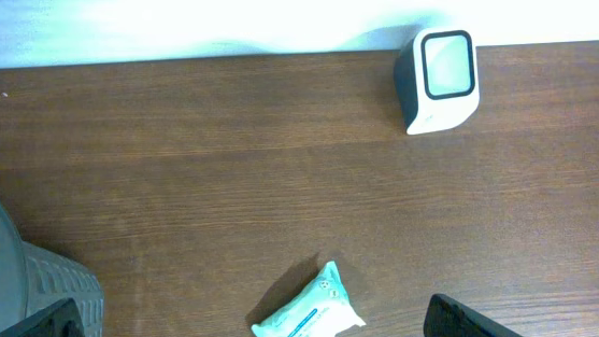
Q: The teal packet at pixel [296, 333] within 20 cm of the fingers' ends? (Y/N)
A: N.
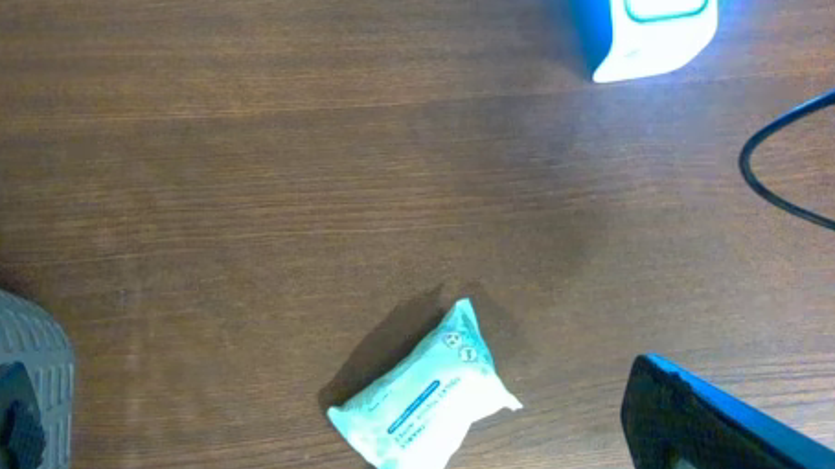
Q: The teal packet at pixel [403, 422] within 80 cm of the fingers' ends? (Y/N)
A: Y.
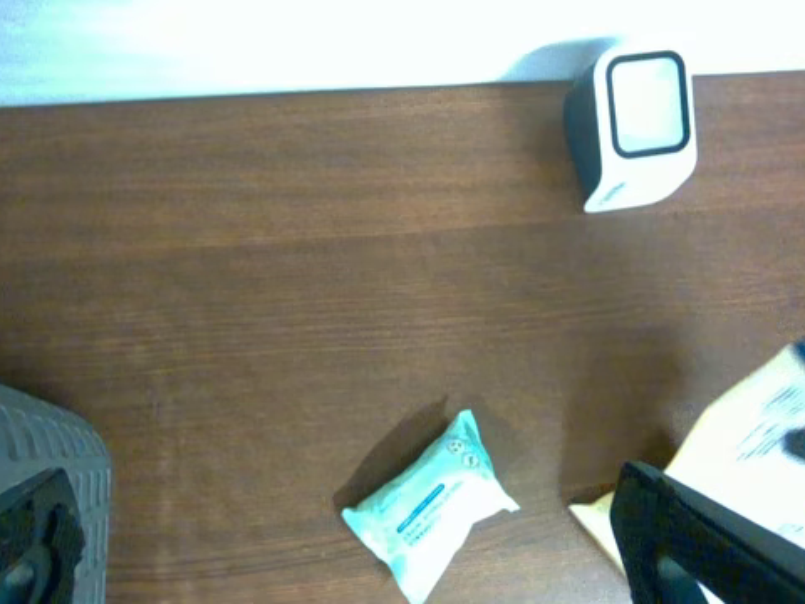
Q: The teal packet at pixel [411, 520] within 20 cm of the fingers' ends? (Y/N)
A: N.
